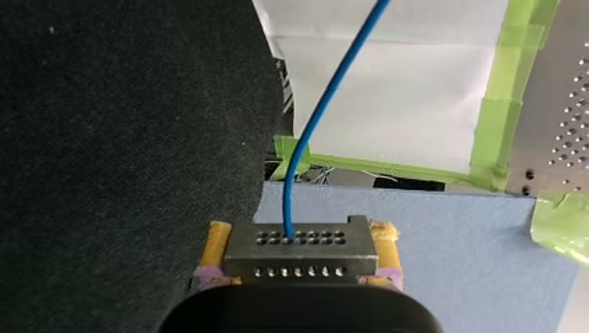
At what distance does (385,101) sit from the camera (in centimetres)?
52.9

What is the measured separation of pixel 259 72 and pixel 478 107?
0.281m

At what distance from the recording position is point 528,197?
1.845 feet

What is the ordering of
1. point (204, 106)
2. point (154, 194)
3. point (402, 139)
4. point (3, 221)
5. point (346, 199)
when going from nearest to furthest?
point (3, 221), point (154, 194), point (204, 106), point (402, 139), point (346, 199)

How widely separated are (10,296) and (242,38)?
1.254 ft

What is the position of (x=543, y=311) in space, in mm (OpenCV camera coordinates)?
(391, 211, 663)

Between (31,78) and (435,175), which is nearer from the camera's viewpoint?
(31,78)

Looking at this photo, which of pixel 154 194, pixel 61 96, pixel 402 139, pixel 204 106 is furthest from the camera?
pixel 402 139

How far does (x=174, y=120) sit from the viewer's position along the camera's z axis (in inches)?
16.28

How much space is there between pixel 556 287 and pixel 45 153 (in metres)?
0.686

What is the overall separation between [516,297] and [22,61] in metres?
0.705

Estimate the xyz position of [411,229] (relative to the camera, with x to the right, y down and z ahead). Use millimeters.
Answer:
(176, 79, 639)

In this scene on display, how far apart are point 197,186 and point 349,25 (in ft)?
0.827

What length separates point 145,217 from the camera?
0.386m

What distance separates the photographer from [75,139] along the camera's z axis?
0.328 metres

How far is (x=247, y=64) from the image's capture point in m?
0.548

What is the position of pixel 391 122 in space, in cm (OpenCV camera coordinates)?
(12.4, -7.3, 54.8)

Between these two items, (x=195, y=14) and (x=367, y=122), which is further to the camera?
(x=367, y=122)

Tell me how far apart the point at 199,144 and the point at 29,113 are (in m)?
0.162

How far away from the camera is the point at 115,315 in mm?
371

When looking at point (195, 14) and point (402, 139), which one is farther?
point (402, 139)

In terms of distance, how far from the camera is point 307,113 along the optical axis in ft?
1.999

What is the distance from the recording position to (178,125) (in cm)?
41.7
